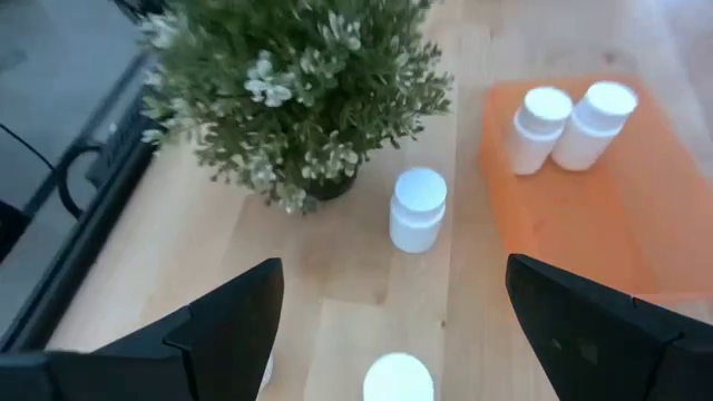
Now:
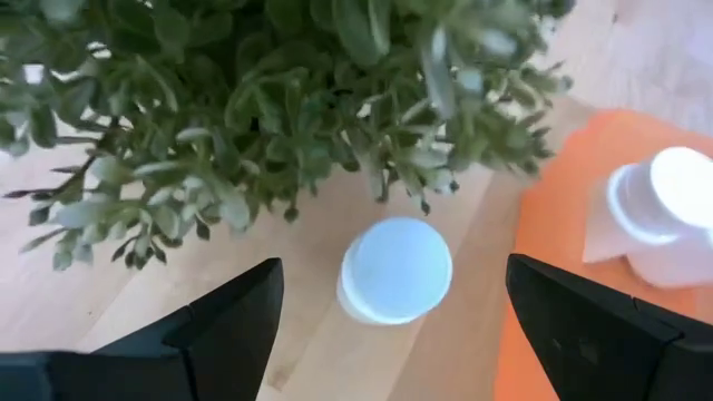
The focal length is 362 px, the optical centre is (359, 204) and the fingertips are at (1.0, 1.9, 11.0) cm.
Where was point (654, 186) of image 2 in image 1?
[531, 111]
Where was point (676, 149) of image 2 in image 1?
[534, 90]
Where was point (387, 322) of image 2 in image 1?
[424, 226]
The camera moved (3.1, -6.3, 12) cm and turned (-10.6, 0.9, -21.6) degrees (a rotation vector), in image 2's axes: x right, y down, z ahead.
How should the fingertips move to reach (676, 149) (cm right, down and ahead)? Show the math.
Same point in image 1: (534, 90)
Lens distortion: small
Corrected for the turn = (534, 90) rotated by (10.6, -0.9, 21.6) degrees = (581, 92)
Parallax in x = 581 - 676 = -95 px
Pixels from centre = 581 - 359 = 222 px
Depth = (focal length · move right - pixels from centre · move ahead) / parallax = (362 · 3.1 - 222 · 12) / (-95) = (1122.2 - 2664) / (-95) = -1541.8 / (-95) = 16.2 cm
Right of the camera ≈ 14.4 cm
Down from the camera ≈ -2.5 cm
From the fingertips = (right, down, depth) - fingertips = (14.4, -2.5, 16.2) - (1.0, 1.9, 11.0) = (13.4, -4.4, 5.2) cm
If I closed now, would that point be between the fingertips? no
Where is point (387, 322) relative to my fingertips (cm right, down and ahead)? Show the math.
Same point in image 1: (424, 226)
Lens distortion: small
Corrected for the turn = (424, 226) rotated by (10.6, -0.9, 21.6) degrees = (418, 182)
Parallax in y = 182 - 322 = -140 px
Pixels from centre = 182 - 204 = -22 px
Depth = (focal length · move down - pixels from centre · move ahead) / parallax = (362 · (-6.3) - (-22) · 12) / (-140) = (-2280.6 - (-264)) / (-140) = -2016.6 / (-140) = 14.4 cm
Right of the camera = (x - centre x) · depth / focal length = (387 - 359) · 14.4 / 362 = 1.1 cm
Down from the camera = (y - centre y) · depth / focal length = (322 - 204) · 14.4 / 362 = 4.7 cm
From the fingertips = (right, down, depth) - fingertips = (1.1, 4.7, 14.4) - (1.0, 1.9, 11.0) = (0.1, 2.8, 3.4) cm
If I closed now, would that point be between the fingertips? no
